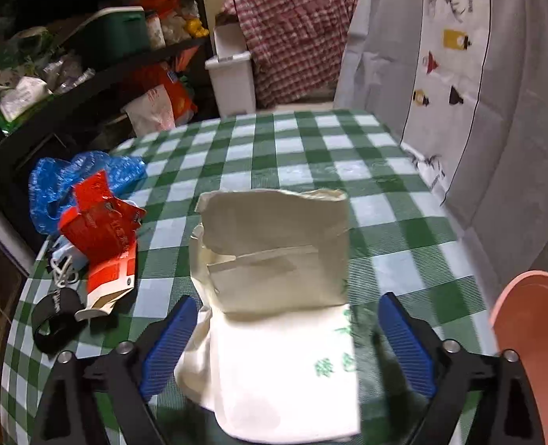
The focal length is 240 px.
Along the viewing direction, how far away is the white paper bag at (279,258)?
Answer: Roughly 0.11 m.
Along the viewing direction, how far away is the green checked table at (385,219)?
Answer: Roughly 0.17 m.
Along the viewing direction, how far away is point (303,145)?
Answer: Roughly 0.26 m.
Along the viewing direction, how far away is point (254,30)?
Answer: Roughly 0.81 m.
Along the viewing direction, how far away is point (206,412)?
Answer: Roughly 0.10 m.
